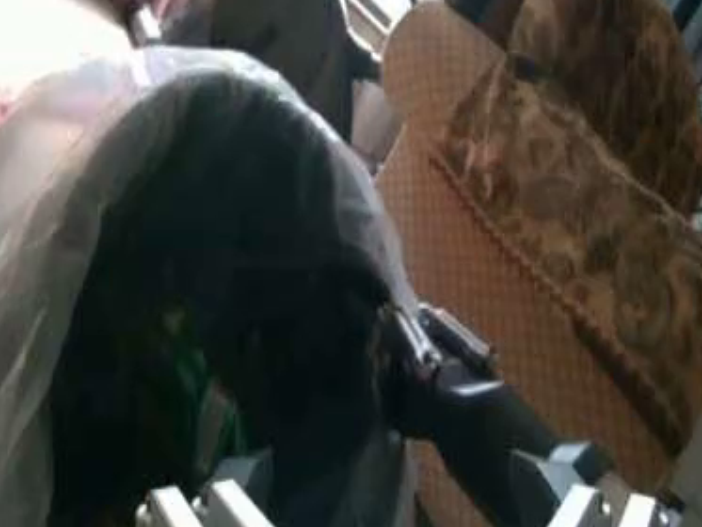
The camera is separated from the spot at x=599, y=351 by 3.0ft.
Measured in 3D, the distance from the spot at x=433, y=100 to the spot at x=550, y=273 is 1.4ft.
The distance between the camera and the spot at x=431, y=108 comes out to 4.2ft.
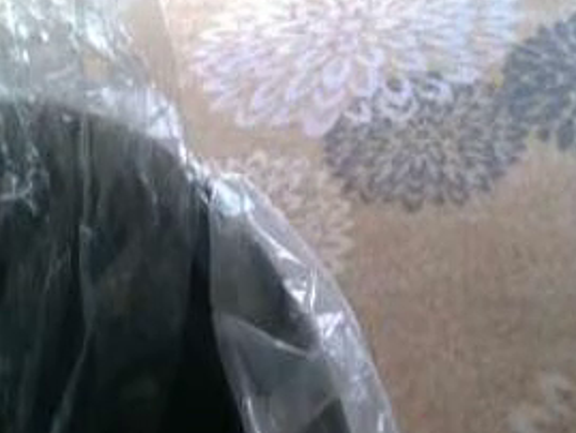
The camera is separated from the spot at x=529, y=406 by 2.1ft.
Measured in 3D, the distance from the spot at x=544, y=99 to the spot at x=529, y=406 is 1.5ft.
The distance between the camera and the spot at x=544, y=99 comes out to 3.3ft.
